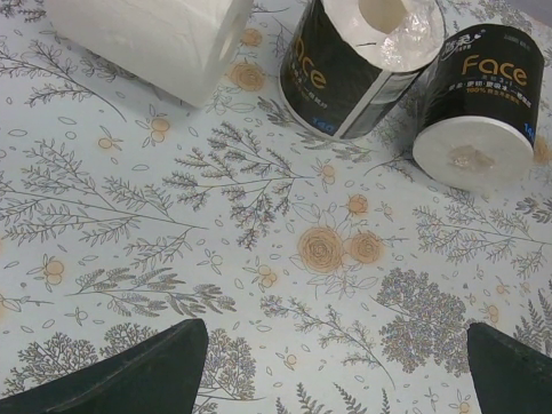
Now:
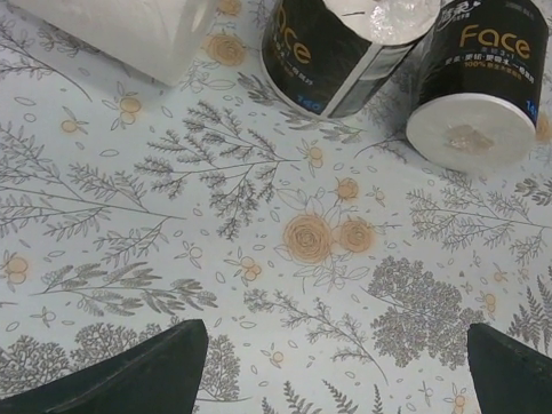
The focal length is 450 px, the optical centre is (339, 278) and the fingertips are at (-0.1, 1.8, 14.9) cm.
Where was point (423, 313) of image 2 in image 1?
[429, 322]
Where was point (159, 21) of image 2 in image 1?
[193, 50]
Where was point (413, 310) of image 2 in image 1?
[419, 319]
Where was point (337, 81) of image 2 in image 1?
[350, 105]
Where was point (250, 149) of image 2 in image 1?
[268, 166]
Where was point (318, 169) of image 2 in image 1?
[330, 186]
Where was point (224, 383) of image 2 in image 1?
[241, 383]
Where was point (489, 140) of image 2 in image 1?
[490, 159]
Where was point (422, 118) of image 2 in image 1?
[427, 139]
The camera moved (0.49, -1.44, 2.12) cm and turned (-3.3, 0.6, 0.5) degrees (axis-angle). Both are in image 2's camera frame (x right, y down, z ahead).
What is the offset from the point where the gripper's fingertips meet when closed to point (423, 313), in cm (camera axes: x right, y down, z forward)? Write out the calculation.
Match in image 1: (429, 322)
Lens distortion: small
Corrected for the turn = (429, 322) rotated by (3.3, -0.6, -0.5) degrees = (424, 295)
Parallax in y = 295 - 313 = -18 px
Pixels from centre = 295 - 278 = 17 px
Depth = (focal length * move down - pixels from centre * move ahead) / parallax = (450 * (-1.44) - 17 * 2.12) / (-18) = (-648 - 36.04) / (-18) = -684.04 / (-18) = 38.0 cm
Right of the camera = (x - centre x) * depth / focal length = (423 - 339) * 38.0 / 450 = 7.1 cm
Down from the camera = (y - centre y) * depth / focal length = (313 - 278) * 38.0 / 450 = 3.0 cm
From the fingertips = (right, down, depth) - fingertips = (7.1, 3.0, 38.0) - (-0.1, 1.8, 14.9) = (7.2, 1.2, 23.1) cm
Is that point where the fingertips would close? no
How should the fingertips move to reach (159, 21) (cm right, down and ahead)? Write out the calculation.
Match in image 1: (193, 50)
Lens distortion: small
Corrected for the turn = (193, 50) rotated by (3.3, -0.6, -0.5) degrees = (181, 17)
Parallax in x = 181 - 159 = 22 px
Pixels from centre = 181 - 339 = -158 px
Depth = (focal length * move right - pixels from centre * move ahead) / parallax = (450 * 0.49 - (-158) * 2.12) / 22 = (220.5 - (-334.96)) / 22 = 555.46 / 22 = 25.2 cm
Right of the camera ≈ -10.3 cm
Down from the camera ≈ -14.6 cm
From the fingertips = (right, down, depth) - fingertips = (-10.3, -14.6, 25.2) - (-0.1, 1.8, 14.9) = (-10.2, -16.4, 10.3) cm
Is that point where the fingertips would close? no
